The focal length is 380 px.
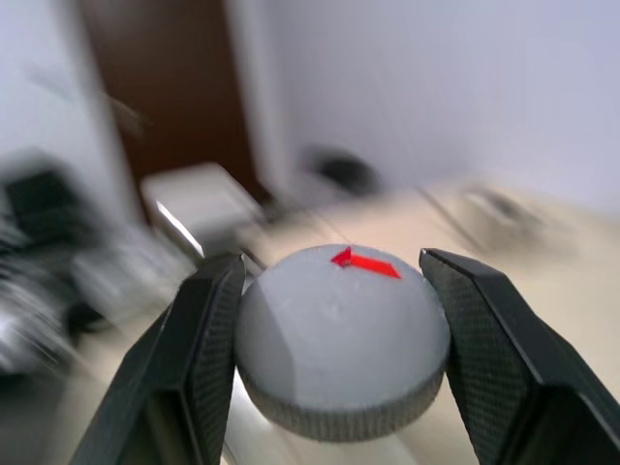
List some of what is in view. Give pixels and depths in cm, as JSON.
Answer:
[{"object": "grey lid", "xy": [341, 339], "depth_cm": 7.4}]

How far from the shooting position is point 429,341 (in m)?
0.077

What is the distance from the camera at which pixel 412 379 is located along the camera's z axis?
71mm

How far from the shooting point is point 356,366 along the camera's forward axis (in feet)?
0.233

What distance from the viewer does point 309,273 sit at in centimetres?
8.9

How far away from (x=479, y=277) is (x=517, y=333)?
1.4cm

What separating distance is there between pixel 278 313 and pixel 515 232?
584mm

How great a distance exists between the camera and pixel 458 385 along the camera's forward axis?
0.256 feet

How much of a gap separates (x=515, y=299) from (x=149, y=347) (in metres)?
0.065

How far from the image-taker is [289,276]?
8.9 cm

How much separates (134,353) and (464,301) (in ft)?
0.204

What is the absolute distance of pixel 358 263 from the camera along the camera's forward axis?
0.090 metres

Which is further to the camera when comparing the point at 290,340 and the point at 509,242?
the point at 509,242

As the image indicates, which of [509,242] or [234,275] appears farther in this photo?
[509,242]

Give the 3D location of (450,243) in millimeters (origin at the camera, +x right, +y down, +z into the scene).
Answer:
(232, 19, 601)

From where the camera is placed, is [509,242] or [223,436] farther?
[509,242]

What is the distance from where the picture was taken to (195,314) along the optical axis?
0.068 m

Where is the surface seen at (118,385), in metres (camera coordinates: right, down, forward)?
(-0.029, 0.024, 0.061)
